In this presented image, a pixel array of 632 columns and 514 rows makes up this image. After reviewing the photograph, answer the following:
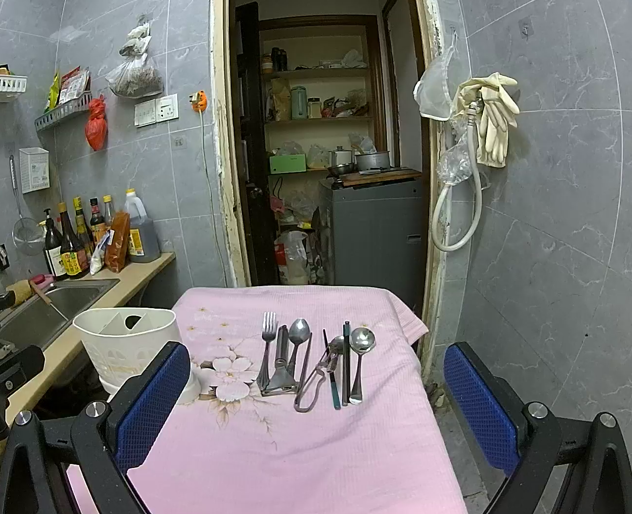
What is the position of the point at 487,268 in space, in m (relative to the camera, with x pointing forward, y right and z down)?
(0.855, 0.550, 0.035)

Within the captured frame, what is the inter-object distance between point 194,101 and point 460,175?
2.710 feet

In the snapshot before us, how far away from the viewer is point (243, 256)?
3.363 ft

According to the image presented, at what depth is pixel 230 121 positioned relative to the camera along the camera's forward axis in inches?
34.28

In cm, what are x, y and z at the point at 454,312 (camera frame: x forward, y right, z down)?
(107.2, 53.9, 21.6)

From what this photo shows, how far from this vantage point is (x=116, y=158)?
85.0 cm

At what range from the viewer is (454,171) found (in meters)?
0.766

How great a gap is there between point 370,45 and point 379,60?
13.0 cm

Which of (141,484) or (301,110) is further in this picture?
(301,110)

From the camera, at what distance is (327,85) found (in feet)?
6.478

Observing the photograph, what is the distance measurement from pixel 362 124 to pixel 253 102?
86.6cm

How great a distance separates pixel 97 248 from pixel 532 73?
1368 millimetres

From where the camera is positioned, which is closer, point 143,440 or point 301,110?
point 143,440

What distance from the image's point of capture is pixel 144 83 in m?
0.704

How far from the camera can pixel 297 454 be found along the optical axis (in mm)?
288

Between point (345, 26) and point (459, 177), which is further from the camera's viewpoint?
point (345, 26)

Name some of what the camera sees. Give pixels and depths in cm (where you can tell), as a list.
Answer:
- fork [268, 337]: 51.0 cm
- round spoon [361, 342]: 46.7 cm
- caddy [126, 335]

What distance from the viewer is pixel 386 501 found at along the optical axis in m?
0.221
